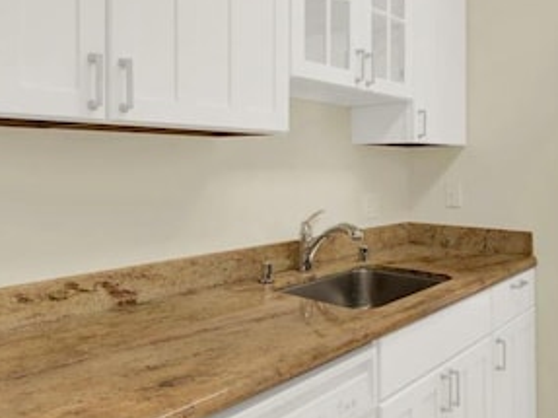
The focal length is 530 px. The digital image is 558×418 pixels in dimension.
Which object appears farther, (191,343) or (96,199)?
(96,199)

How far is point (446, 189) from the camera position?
8.41ft

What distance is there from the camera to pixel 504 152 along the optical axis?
2.34m

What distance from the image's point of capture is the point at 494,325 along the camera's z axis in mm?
1978

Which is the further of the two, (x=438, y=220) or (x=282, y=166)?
(x=438, y=220)

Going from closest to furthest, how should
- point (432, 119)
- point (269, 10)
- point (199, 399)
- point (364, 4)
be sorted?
point (199, 399), point (269, 10), point (364, 4), point (432, 119)

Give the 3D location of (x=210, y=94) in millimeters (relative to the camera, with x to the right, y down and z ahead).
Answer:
(-172, -307, 1406)

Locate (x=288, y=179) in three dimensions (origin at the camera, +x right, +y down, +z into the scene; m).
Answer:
(0.05, -0.12, 2.11)

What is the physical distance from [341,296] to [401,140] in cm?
69

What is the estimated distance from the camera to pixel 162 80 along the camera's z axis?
1.30m

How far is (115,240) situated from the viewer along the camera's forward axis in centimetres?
160

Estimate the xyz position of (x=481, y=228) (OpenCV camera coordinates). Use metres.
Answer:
(0.98, 0.09, 2.44)

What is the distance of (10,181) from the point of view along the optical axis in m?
1.40

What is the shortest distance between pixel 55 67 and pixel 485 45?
1958 millimetres

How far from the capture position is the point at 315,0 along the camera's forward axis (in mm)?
1706

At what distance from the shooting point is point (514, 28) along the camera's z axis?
2.26 m

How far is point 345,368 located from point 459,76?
5.37 feet

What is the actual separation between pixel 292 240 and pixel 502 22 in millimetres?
1404

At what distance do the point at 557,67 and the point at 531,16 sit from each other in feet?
0.87

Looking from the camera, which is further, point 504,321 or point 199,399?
point 504,321

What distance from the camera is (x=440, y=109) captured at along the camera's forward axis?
2.27 meters

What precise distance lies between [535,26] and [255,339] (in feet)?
6.12

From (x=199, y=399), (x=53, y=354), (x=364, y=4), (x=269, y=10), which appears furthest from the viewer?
(x=364, y=4)
